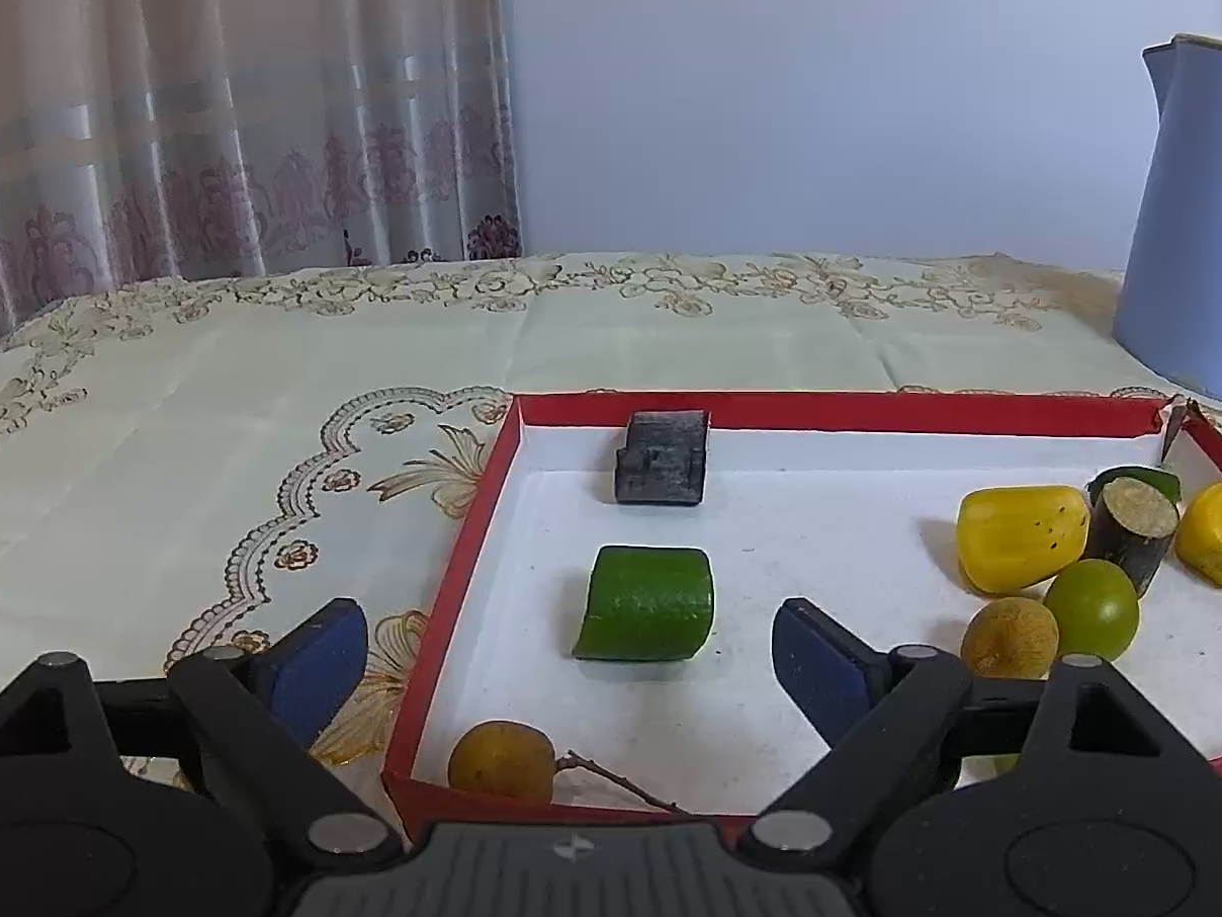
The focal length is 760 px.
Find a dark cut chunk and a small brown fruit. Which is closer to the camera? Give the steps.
Dark cut chunk: pixel (663, 455), depth ≈ 27.6 cm
Small brown fruit: pixel (504, 762), depth ≈ 16.6 cm
Compare the depths: 16.6 < 27.6
Closer: small brown fruit
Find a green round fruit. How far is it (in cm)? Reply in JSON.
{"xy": [1089, 607], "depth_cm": 18.6}
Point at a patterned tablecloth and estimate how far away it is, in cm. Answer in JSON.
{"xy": [174, 444], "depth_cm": 35.5}
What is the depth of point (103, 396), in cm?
41.3
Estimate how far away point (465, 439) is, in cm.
35.0
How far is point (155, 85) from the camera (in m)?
0.76
